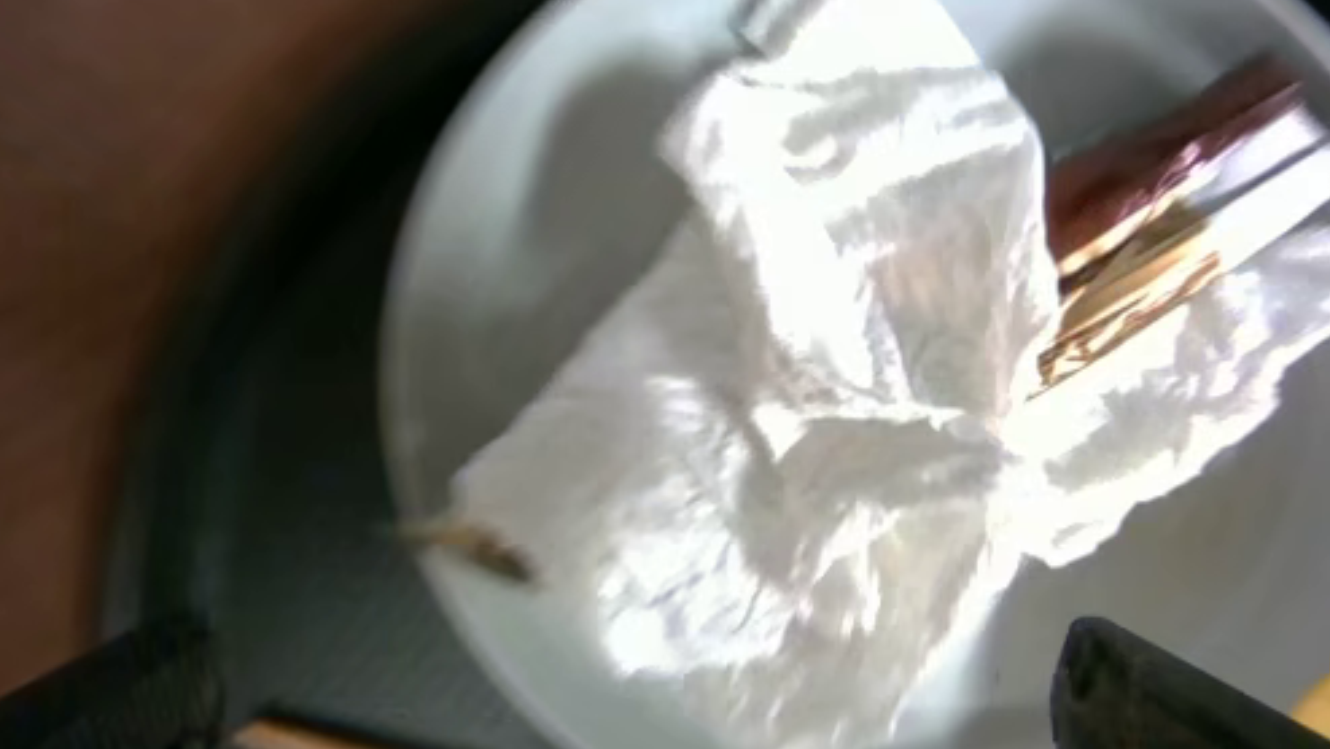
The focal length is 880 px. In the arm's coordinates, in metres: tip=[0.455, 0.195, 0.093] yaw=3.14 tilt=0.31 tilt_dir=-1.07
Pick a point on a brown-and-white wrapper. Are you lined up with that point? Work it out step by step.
Brown-and-white wrapper: pixel (1180, 195)
Where the gripper would land: (703, 427)
Error right in the picture ~ 0.087 m
Error up in the picture ~ 0.051 m
Picture right, in the arm's axes = (cos(yaw), sin(yaw)) = (cos(3.14), sin(3.14)) = (-1.000, 0.002)
Picture up, in the arm's axes = (-sin(yaw), cos(yaw)) = (-0.002, -1.000)
Move = error right * picture right + error up * picture up = 0.087 * (-1.000, 0.002) + 0.051 * (-0.002, -1.000) = (-0.087, -0.051) m
Target = tip + move = (0.455, 0.195) + (-0.087, -0.051) = (0.368, 0.144) m
Distance to move = sqrt((-0.087)**2 + (-0.051)**2) = 0.101 m
Lined up (within 0.02 m)? 0.101 >= 0.02, so no
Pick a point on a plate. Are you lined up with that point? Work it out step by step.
Plate: pixel (507, 259)
Where the gripper would land: (703, 427)
Error right in the picture ~ -0.040 m
Error up in the picture ~ 0.037 m
Picture right, in the arm's axes = (cos(yaw), sin(yaw)) = (cos(3.14), sin(3.14)) = (-1.000, 0.002)
Picture up, in the arm's axes = (-sin(yaw), cos(yaw)) = (-0.002, -1.000)
Move = error right * picture right + error up * picture up = -0.040 * (-1.000, 0.002) + 0.037 * (-0.002, -1.000) = (0.040, -0.037) m
Target = tip + move = (0.455, 0.195) + (0.040, -0.037) = (0.495, 0.158) m
Distance to move = sqrt(0.040**2 + (-0.037)**2) = 0.054 m
Lined up (within 0.02 m)? 0.054 >= 0.02, so no
